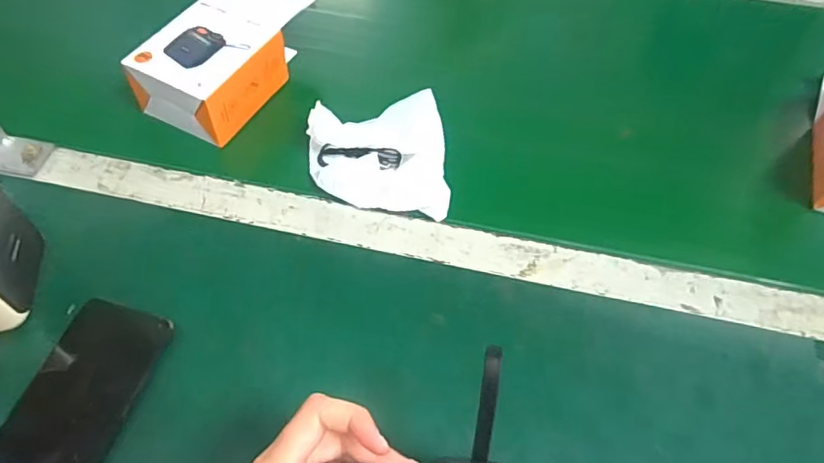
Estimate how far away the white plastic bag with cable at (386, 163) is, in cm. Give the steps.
Edges: (308, 153), (446, 153)
Real size ≈ 11.8 cm
Size in the image = 446 - 308 = 138 px
Focal length ≈ 560 px
Depth = focal length · real size / size in the image = 560 · 11.8 / 138 = 47.9 cm
